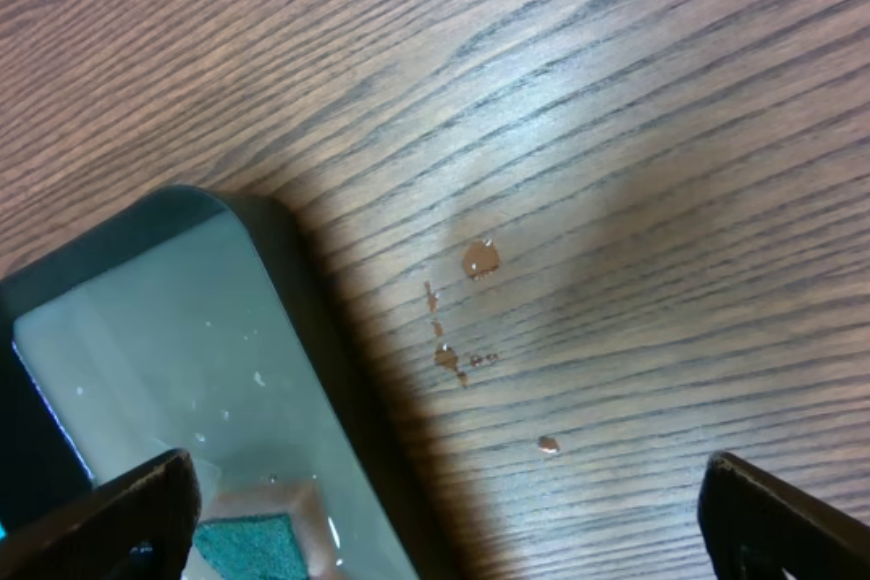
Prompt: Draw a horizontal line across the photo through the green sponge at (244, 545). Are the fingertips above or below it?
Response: In the photo, the fingertips are above the green sponge at (244, 545).

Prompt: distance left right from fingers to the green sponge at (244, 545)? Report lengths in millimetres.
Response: Close to 85 millimetres to the left.

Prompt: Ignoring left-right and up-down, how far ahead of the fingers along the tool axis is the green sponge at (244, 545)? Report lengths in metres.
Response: I'd say 0.082 metres.

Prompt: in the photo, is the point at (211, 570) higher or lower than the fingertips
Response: In the photo, the point at (211, 570) appears lower than the fingertips.

